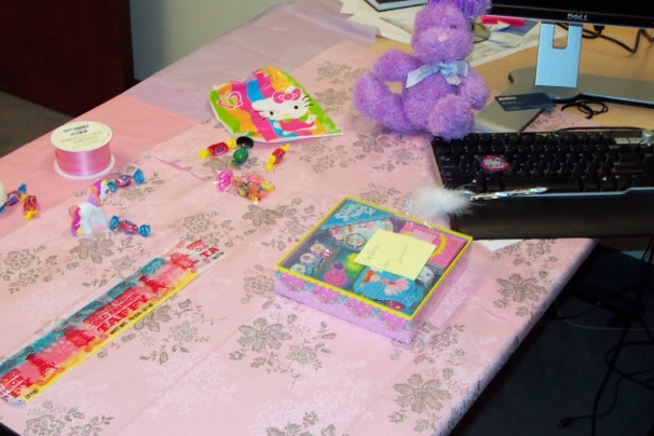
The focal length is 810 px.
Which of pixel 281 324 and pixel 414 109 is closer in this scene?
pixel 281 324

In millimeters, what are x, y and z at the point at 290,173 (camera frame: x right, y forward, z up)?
(-53, 1194, 66)

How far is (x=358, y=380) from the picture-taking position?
0.87 metres

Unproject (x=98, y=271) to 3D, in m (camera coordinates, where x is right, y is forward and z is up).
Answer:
(-0.28, 0.99, -0.07)

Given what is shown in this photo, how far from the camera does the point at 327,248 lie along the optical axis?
1.00 m

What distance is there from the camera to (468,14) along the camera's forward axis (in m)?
1.17

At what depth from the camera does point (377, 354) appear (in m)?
0.90

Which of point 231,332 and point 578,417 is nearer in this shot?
point 231,332

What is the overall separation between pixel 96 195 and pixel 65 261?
118 mm

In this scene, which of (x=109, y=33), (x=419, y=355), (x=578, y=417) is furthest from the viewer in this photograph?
(x=109, y=33)

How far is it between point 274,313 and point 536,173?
0.45m

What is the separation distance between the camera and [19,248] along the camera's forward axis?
1019 millimetres

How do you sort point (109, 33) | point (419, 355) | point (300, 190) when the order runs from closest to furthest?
point (419, 355) → point (300, 190) → point (109, 33)

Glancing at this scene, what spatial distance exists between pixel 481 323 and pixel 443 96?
397 millimetres

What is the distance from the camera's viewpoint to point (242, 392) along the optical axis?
2.80 feet

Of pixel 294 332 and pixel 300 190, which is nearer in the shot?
pixel 294 332

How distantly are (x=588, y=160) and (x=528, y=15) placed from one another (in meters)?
0.29

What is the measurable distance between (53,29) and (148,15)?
0.31 m

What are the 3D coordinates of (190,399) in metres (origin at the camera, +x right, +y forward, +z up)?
(-0.14, 0.84, -0.19)

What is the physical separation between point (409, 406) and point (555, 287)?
11.1 inches

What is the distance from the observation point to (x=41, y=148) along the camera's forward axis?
121 cm

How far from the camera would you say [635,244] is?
2189 millimetres

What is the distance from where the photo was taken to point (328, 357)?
2.95ft
